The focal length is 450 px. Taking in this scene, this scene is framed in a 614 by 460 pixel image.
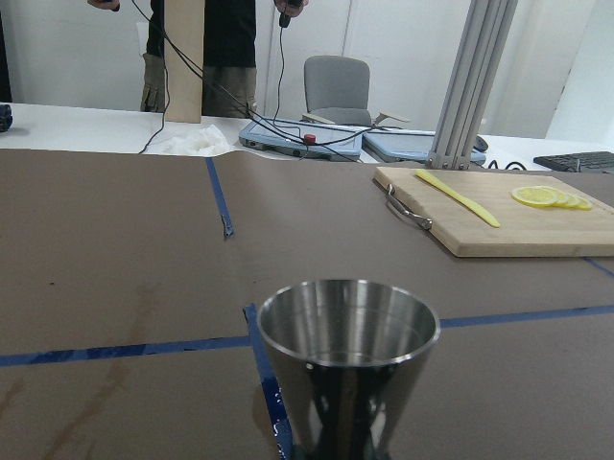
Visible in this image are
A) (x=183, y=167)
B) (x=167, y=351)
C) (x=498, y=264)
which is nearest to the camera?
(x=167, y=351)

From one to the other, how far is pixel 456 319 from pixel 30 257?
0.357 metres

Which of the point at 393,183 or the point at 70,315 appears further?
the point at 393,183

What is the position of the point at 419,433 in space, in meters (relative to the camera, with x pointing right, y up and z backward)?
(0.066, -0.118, -0.262)

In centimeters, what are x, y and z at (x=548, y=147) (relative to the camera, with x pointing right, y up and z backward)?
(83.6, 29.7, -154.7)

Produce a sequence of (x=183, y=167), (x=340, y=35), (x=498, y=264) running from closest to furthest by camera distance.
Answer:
(x=498, y=264)
(x=183, y=167)
(x=340, y=35)

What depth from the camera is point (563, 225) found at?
0.551m

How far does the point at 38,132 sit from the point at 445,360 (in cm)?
99.5

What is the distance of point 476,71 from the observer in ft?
2.213

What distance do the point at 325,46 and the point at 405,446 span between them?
2529 mm

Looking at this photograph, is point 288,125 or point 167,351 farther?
point 288,125

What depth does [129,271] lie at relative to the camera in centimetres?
36.9

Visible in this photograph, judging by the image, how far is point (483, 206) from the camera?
0.570 meters

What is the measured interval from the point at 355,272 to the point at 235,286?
114 mm

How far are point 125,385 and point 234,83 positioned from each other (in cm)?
138.8

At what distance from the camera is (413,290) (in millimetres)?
401

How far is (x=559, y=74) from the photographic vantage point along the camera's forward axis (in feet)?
7.505

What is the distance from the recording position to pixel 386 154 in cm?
110.1

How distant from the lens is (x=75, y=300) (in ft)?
1.074

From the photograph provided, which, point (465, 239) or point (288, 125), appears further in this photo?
point (288, 125)

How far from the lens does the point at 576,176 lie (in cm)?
83.8

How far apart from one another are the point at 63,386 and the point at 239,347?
0.107 meters

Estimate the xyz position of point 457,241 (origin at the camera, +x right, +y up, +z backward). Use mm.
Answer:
(157, -9, -468)
